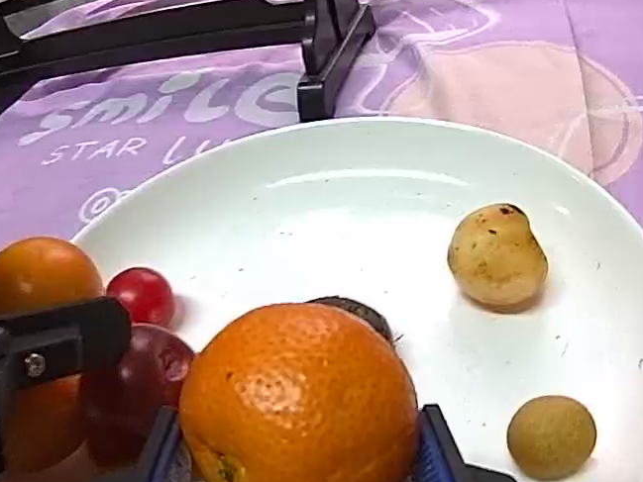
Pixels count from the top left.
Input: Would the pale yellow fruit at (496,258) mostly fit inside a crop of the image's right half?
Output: yes
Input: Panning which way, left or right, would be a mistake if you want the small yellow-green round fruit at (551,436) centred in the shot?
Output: left
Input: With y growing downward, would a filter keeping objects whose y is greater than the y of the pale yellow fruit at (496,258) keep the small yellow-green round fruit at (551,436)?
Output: yes
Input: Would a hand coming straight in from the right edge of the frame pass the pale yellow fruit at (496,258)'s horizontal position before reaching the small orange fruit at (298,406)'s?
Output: yes
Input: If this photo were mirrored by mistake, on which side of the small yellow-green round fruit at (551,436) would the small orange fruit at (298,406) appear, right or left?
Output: right
